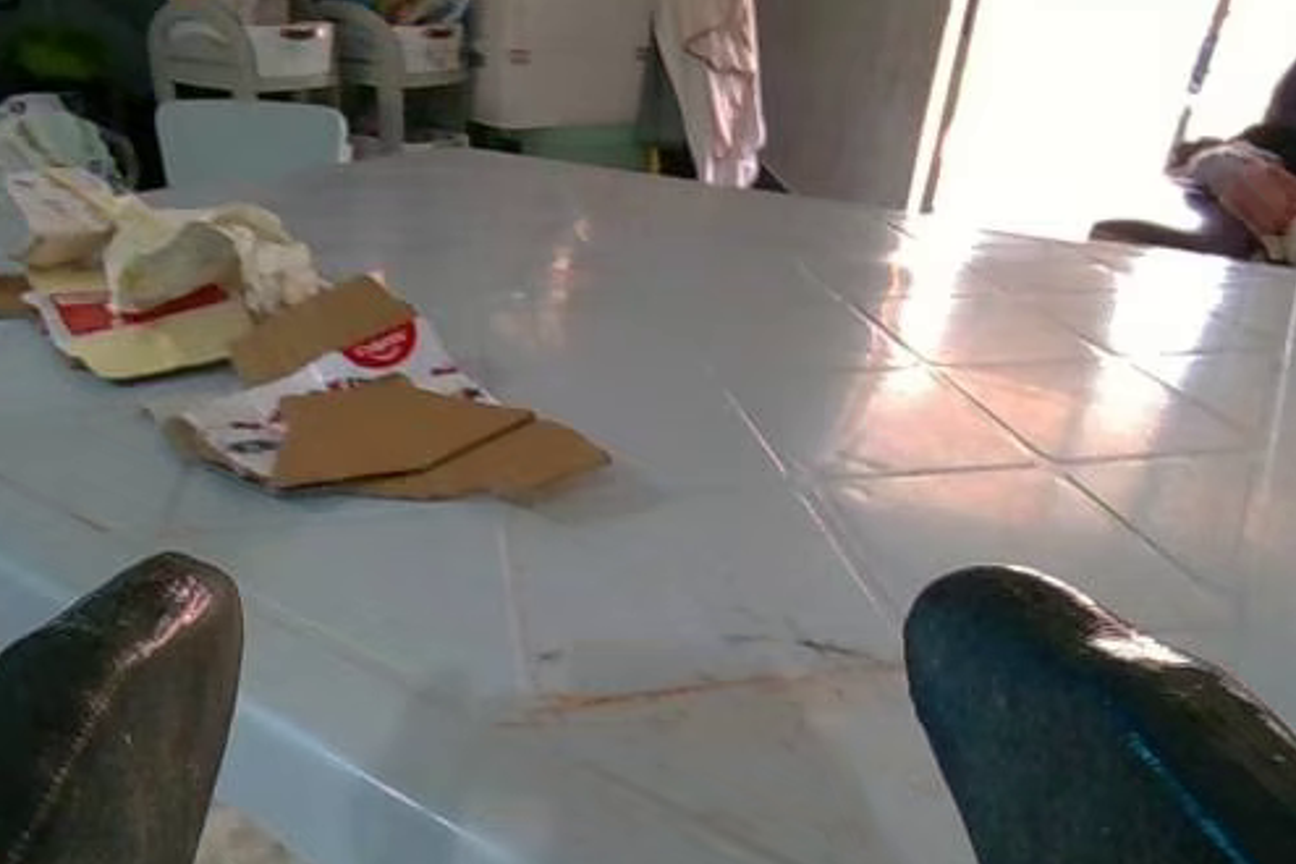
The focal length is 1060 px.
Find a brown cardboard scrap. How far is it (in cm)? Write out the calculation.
Position in the image: (388, 425)
Opposite edges: (286, 440), (520, 410)
Size in pixels = sqrt((520 - 286)^2 + (440 - 410)^2) = 236 px
Real size: about 8.2 cm
Depth = focal length * real size / size in pixels = 1060 * 8.2 / 236 = 36.8 cm
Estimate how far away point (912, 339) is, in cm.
53.8
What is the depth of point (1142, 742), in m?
0.070
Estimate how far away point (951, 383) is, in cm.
47.7
